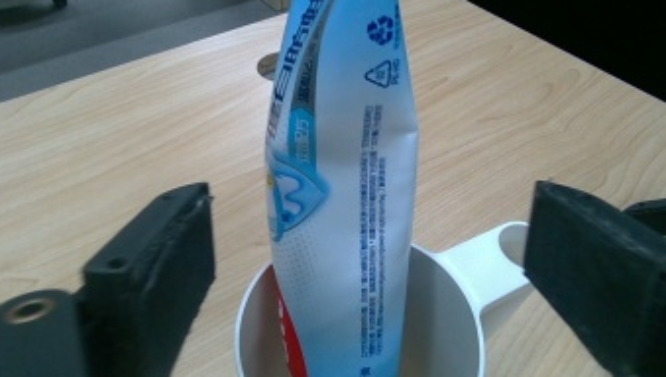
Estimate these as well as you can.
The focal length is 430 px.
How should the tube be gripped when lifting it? Grip it gently by its sides so that it isn't squeezed hard enough to push out what's inside.
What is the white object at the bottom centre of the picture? It is a white cup with a handle on its right side.
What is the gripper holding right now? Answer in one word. Nothing
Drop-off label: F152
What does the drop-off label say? The drop-off label says F152.
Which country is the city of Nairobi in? Kenya
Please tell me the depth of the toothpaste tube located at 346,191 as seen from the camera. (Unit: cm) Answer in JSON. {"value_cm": 11.7}
